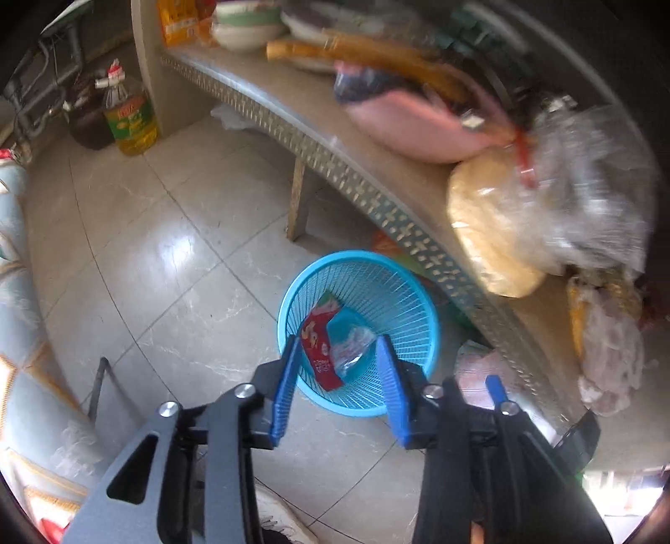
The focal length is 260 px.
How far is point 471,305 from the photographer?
0.991ft

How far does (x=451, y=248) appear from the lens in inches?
10.71

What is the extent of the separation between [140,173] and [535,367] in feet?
3.515

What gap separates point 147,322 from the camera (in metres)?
0.484

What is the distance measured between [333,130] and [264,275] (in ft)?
1.259

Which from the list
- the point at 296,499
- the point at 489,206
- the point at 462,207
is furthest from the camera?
the point at 296,499

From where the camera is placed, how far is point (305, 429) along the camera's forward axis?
0.492m

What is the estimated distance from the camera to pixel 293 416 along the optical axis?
49.7 centimetres

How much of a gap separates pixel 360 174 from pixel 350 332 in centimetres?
36.0

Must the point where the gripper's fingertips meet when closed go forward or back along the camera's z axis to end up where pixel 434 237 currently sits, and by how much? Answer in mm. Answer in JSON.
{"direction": "forward", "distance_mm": 145}

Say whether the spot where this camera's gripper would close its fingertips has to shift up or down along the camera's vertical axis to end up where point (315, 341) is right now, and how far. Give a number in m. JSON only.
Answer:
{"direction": "down", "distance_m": 0.084}

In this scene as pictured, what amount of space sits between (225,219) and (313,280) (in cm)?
35.6

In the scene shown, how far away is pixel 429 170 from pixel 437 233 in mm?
94

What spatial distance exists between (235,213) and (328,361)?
1.432 ft

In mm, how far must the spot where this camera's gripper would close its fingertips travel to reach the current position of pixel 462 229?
230

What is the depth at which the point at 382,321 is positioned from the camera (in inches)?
21.52

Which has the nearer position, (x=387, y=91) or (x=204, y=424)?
(x=204, y=424)

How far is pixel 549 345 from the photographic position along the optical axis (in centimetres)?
25.9

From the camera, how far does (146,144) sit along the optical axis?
606 mm

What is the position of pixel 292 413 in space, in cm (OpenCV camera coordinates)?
(-9.0, 28.5, 49.9)

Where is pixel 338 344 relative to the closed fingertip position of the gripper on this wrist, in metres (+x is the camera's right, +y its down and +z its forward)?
(0.007, 0.101, 0.412)

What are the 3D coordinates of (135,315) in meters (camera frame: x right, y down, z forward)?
(-0.480, 0.082, 0.479)

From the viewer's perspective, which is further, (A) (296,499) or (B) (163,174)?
(B) (163,174)

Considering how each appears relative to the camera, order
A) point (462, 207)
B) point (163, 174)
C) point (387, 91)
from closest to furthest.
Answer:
point (387, 91), point (462, 207), point (163, 174)

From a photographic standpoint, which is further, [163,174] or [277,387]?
[163,174]

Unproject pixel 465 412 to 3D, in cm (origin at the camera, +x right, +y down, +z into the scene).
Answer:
(3.9, 4.0, 6.4)

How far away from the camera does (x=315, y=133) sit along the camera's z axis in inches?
11.37
